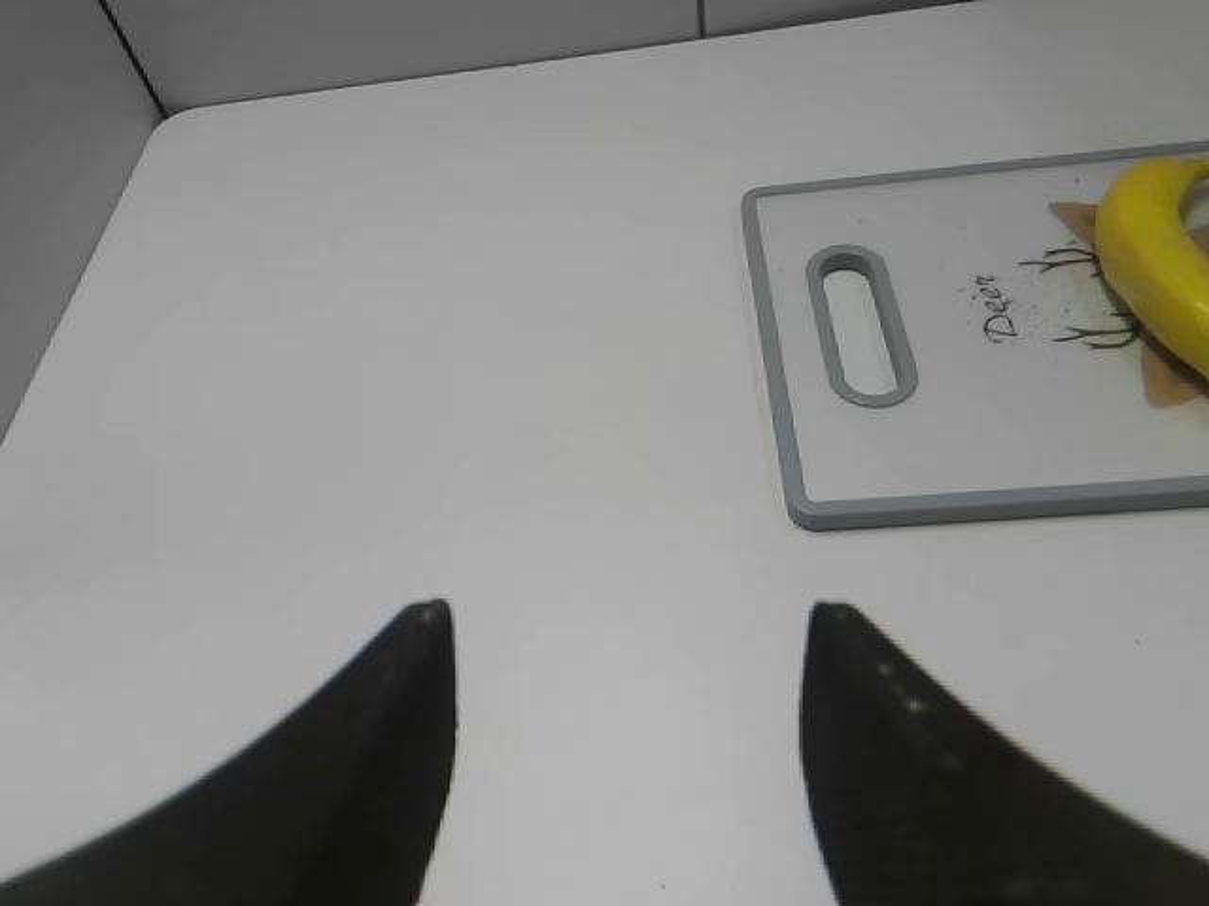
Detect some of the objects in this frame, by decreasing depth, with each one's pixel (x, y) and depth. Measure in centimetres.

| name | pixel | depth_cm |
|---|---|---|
| yellow banana | [1147, 255] | 42.1 |
| white cutting board | [1005, 416] | 41.3 |

